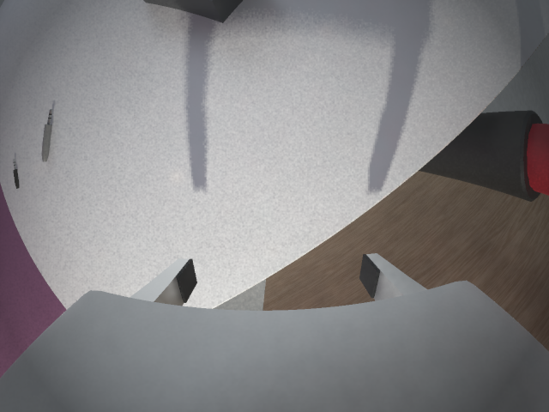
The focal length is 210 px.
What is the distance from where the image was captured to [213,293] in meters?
0.141

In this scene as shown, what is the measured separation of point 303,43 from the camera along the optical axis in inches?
3.84

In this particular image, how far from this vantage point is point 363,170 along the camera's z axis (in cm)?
11.6

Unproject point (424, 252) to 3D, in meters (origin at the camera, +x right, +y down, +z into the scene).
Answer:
(0.356, 0.111, 0.413)

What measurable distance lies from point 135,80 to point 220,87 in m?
0.063

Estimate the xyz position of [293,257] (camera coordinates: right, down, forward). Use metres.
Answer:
(0.012, 0.032, 0.131)

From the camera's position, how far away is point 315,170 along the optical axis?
11.7 cm

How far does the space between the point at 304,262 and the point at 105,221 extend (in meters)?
0.721

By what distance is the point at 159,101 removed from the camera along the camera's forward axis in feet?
0.353

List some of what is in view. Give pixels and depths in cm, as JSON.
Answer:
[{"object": "plug", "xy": [46, 138], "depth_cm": 10.5}]

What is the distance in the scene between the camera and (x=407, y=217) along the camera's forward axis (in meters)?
0.563

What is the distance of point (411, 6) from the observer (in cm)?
8.2

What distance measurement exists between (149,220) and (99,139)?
7.3cm

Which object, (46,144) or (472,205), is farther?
(472,205)

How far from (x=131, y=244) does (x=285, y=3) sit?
0.195m

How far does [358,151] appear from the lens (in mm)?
113

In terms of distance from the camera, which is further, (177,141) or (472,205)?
(472,205)
